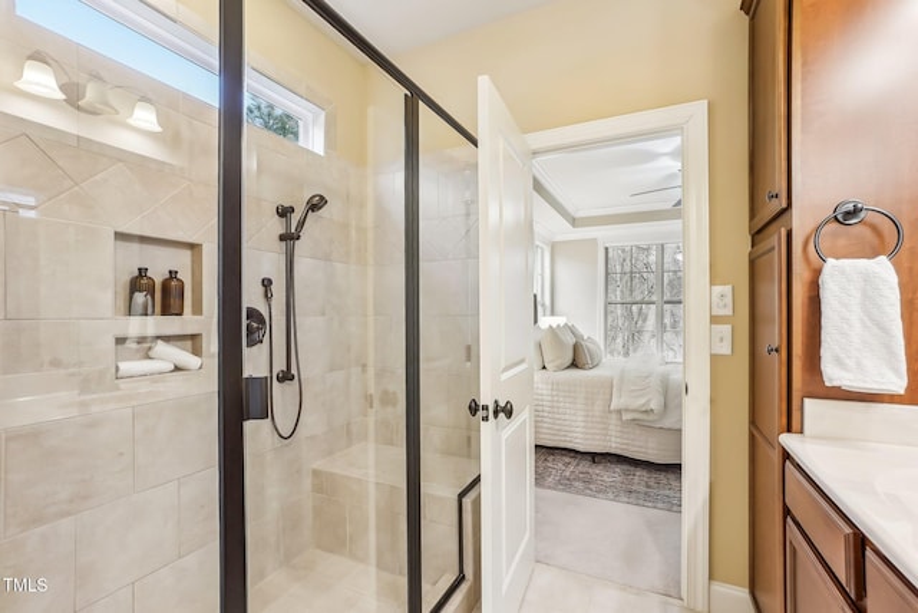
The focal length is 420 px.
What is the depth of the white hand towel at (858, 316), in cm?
109.5
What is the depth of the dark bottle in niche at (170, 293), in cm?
142.5
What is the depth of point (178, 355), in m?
1.412
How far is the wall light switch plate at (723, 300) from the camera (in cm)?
172.7
